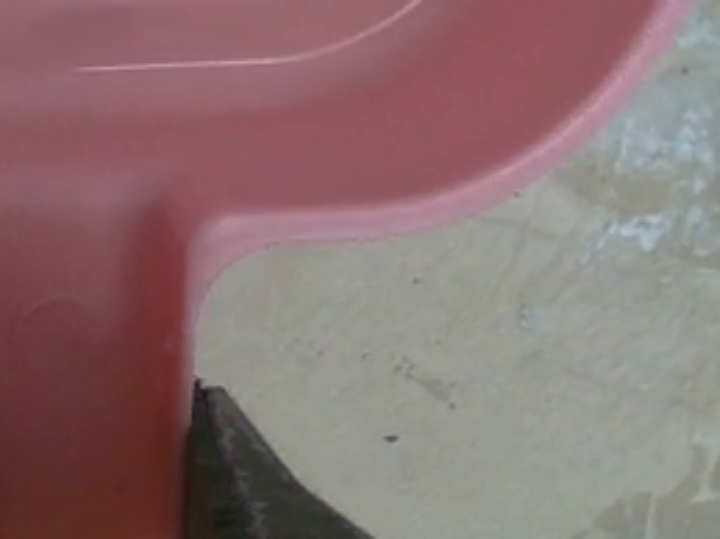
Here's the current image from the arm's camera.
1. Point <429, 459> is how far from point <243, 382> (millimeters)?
Roughly 39 mm.
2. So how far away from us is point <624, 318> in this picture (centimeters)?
Roughly 21.1 cm.
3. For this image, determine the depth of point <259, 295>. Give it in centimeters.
Roughly 18.7 cm.
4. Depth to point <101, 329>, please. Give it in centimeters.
Roughly 13.1 cm.
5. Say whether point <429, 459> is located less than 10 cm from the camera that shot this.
No.
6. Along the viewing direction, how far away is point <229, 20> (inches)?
Roughly 6.0 in.
